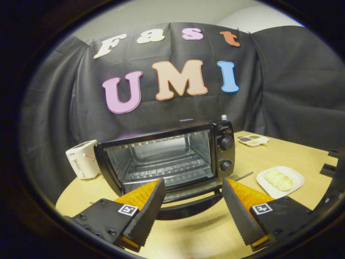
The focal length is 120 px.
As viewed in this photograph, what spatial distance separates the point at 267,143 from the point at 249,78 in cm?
65.4

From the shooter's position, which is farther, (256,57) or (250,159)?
(256,57)

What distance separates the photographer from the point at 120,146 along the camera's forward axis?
22.8 cm

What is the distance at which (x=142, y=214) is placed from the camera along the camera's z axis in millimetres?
64

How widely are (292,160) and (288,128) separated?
58.2cm

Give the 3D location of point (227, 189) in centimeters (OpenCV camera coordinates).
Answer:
(5.8, 7.8, 10.4)

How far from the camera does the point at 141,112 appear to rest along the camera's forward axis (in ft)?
2.377

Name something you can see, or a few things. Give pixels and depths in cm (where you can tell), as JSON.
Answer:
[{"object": "black toaster oven", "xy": [165, 158], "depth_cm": 42.1}, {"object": "small white toaster", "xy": [82, 159]}, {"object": "white plate", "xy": [298, 178]}, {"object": "wooden table", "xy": [194, 237]}]

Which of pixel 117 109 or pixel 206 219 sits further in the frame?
pixel 117 109

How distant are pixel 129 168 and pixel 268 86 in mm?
1164

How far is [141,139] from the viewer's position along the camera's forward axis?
0.759ft

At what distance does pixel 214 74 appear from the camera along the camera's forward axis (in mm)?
724

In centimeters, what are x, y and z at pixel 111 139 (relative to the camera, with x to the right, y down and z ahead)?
(-14.3, 2.3, 24.8)

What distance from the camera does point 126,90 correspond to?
695mm

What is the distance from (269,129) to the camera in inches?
31.36

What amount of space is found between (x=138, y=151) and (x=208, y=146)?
27.1 cm

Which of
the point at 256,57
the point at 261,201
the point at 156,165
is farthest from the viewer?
the point at 256,57

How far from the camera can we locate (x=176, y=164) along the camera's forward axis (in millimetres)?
369
